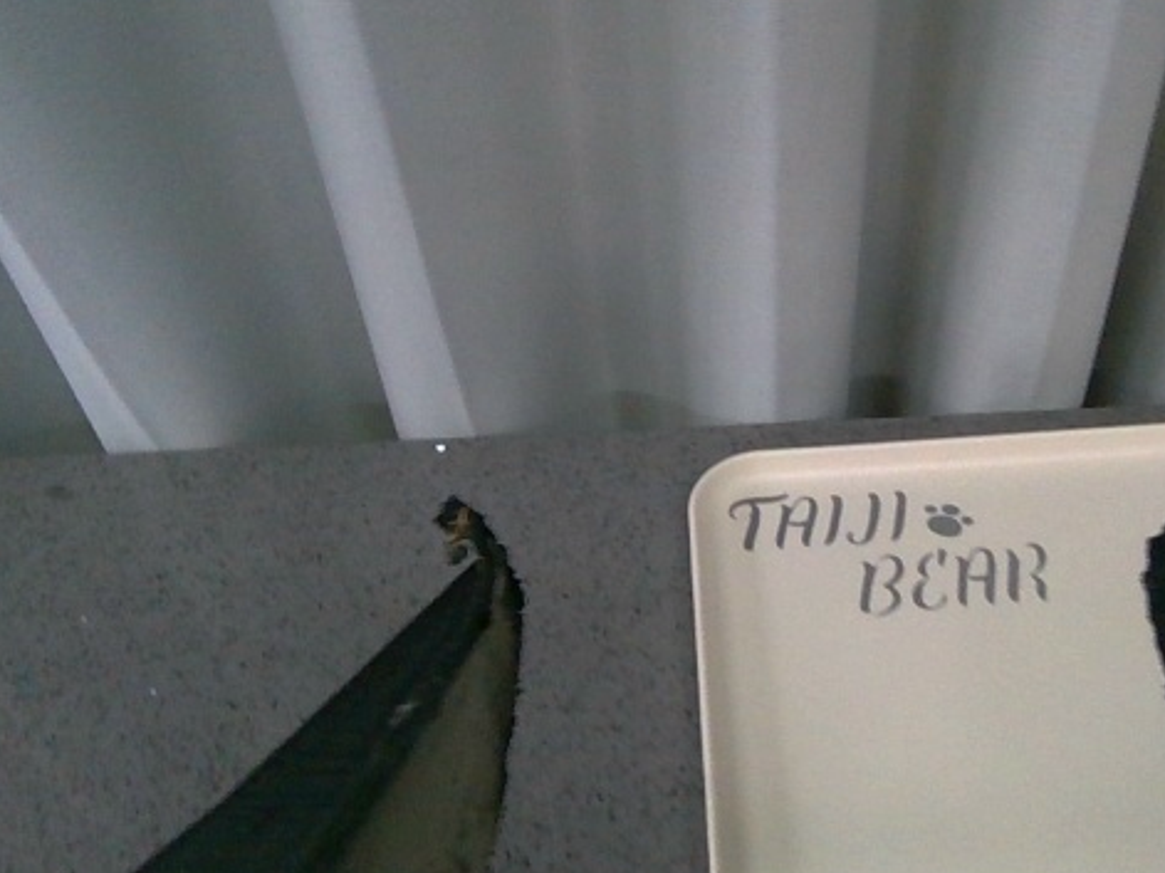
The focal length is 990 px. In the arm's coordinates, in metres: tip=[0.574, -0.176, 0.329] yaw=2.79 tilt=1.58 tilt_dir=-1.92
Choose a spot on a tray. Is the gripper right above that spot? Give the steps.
Tray: at (941, 733)
Going straight down, the gripper lands: below the picture
Offset right in the picture ≈ 0.076 m
Offset up in the picture ≈ 0.172 m
Picture right, in the arm's axes = (cos(yaw), sin(yaw)) = (cos(2.79), sin(2.79)) = (-0.939, 0.344)
Picture up, in the arm's axes = (-sin(yaw), cos(yaw)) = (-0.344, -0.939)
Move = offset right · picture right + offset up · picture up = 0.076 · (-0.939, 0.344) + 0.172 · (-0.344, -0.939) = (-0.131, -0.135) m
New position = tip + move = (0.574, -0.176) + (-0.131, -0.135) = (0.443, -0.311) m
Distance to move = √((-0.131)² + (-0.135)²) = 0.188 m
Lined up (within 0.02 m)? 0.188 ≥ 0.02, so no
